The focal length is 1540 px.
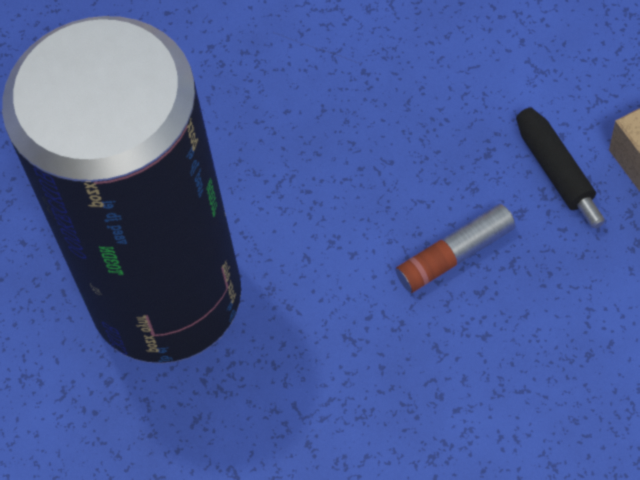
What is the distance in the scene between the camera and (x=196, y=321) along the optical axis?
1.643 ft

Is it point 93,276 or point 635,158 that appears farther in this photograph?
point 635,158

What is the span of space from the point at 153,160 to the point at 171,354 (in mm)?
119

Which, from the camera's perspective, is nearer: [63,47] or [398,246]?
[63,47]

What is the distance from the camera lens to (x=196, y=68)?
580 mm

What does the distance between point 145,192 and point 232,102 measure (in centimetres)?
15.6

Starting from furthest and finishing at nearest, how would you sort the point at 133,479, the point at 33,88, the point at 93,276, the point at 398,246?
1. the point at 398,246
2. the point at 133,479
3. the point at 93,276
4. the point at 33,88

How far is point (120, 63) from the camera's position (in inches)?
16.56

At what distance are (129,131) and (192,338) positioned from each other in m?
0.12

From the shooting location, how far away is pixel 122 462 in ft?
1.67

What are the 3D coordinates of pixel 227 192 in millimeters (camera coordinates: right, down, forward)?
(-33, -17, 554)

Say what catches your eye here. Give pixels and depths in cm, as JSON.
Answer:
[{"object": "plug", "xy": [559, 165], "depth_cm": 53.9}]

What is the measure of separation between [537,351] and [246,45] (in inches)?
6.44

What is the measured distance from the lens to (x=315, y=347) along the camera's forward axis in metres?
0.52

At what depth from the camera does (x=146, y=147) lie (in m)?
0.41

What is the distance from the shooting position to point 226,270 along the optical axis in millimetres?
498

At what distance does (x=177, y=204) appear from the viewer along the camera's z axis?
0.44 metres

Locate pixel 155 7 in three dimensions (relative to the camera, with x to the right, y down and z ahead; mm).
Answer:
(-63, -90, 594)
